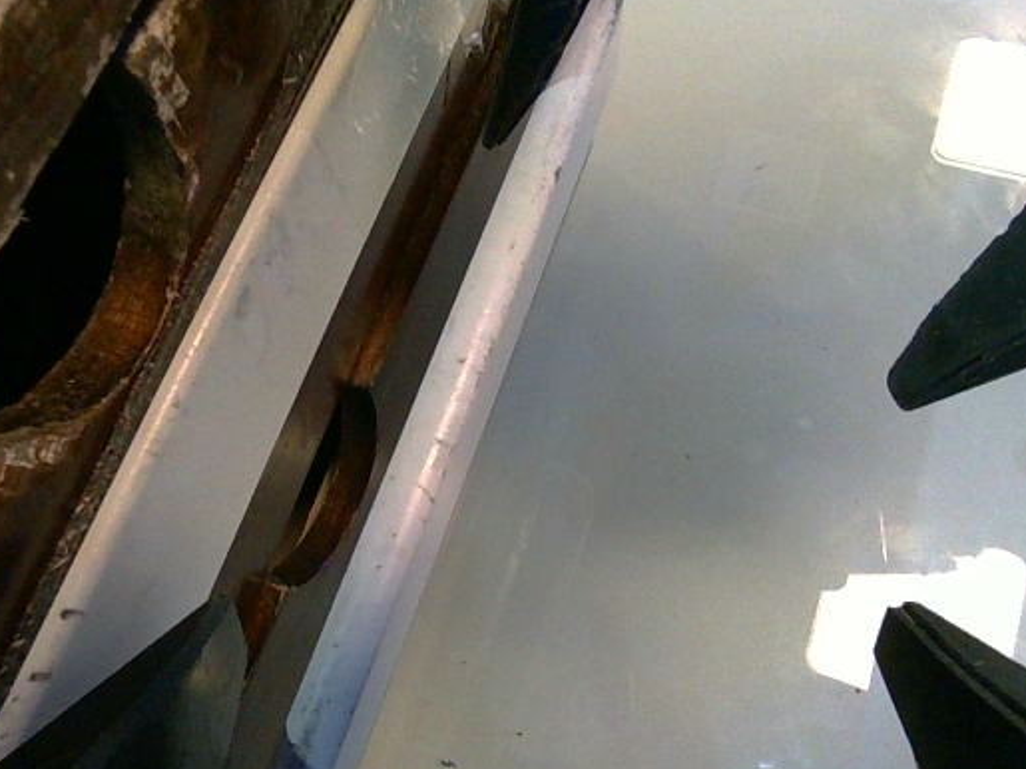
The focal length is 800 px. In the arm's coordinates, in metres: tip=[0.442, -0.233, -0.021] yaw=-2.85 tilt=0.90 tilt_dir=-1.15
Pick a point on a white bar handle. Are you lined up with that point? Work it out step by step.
White bar handle: at (441, 415)
Going straight down, the gripper lands at: (586, 708)
Error right in the picture ≈ -0.013 m
Error up in the picture ≈ 0.022 m
Picture right, in the arm's axes = (cos(yaw), sin(yaw)) = (cos(-2.85), sin(-2.85)) = (-0.958, -0.287)
Picture up, in the arm's axes = (-sin(yaw), cos(yaw)) = (0.287, -0.958)
Move = error right × picture right + error up × picture up = -0.013 × (-0.958, -0.287) + 0.022 × (0.287, -0.958) = (0.019, -0.017) m
Target = tip + move = (0.442, -0.233) + (0.019, -0.017) = (0.461, -0.250) m
Length of the move = √(0.019² + (-0.017)²) = 0.025 m
Lined up (within 0.02 m)? 0.025 ≥ 0.02, so no
